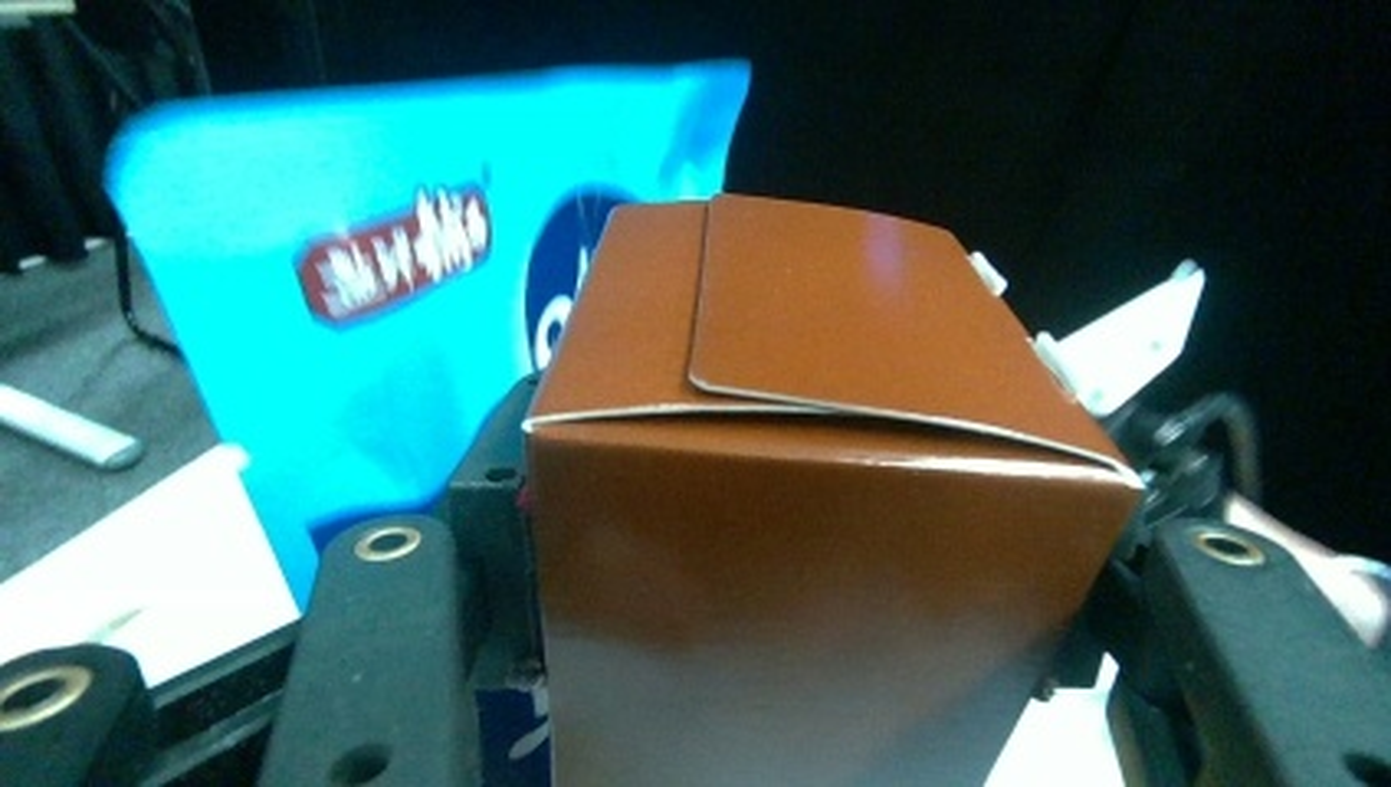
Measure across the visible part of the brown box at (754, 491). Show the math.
True span ≈ 5.6 cm
Endpoints: (536, 491), (1136, 491)
Span in pixels = 1136 - 536 = 600 px
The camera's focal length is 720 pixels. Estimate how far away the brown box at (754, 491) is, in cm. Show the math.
Distance from the camera = focal length * true span / span in pixels = 720 * 5.6 / 600 = 6.7 cm
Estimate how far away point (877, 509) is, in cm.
6.7
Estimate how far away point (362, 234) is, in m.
0.10
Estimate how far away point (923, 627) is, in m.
0.07
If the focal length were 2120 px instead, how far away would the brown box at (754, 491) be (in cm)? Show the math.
Distance from the camera = focal length * true span / span in pixels = 2120 * 5.6 / 600 = 19.8 cm
